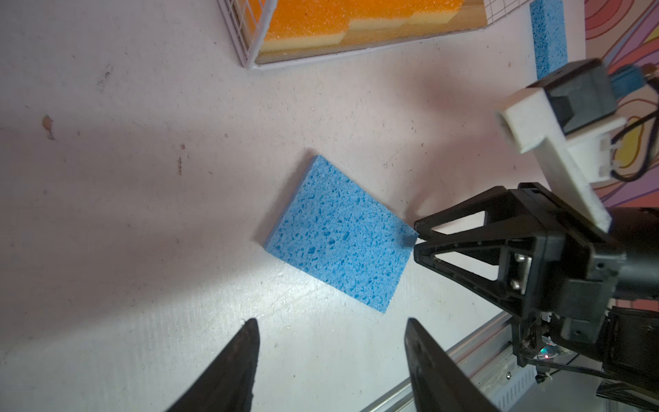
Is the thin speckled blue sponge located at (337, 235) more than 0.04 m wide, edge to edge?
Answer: yes
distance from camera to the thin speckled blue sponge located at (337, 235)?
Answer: 18.1 cm
